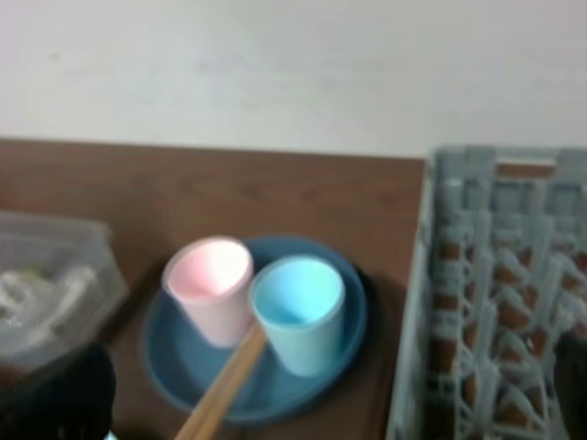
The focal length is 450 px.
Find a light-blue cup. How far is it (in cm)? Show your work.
Position in the image: (299, 283)
Edge pixels: (298, 255), (298, 375)
Size in the image = 375 - 255 = 120 px
Actual size ≈ 10.5 cm
Distance = focal length × actual size / size in the image = 450 × 10.5 / 120 = 39.4 cm
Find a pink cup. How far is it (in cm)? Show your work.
Position in the image: (207, 275)
Edge pixels: (188, 246), (249, 324)
Size in the image = √((249 - 188)² + (324 - 246)²) = 99 px
Actual size ≈ 9.3 cm
Distance = focal length × actual size / size in the image = 450 × 9.3 / 99 = 42.3 cm
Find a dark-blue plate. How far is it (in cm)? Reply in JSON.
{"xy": [183, 363], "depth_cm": 41.7}
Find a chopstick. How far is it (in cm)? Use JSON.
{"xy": [195, 435], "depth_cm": 31.1}
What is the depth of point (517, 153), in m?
0.46
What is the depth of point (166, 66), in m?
0.68
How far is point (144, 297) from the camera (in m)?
0.50
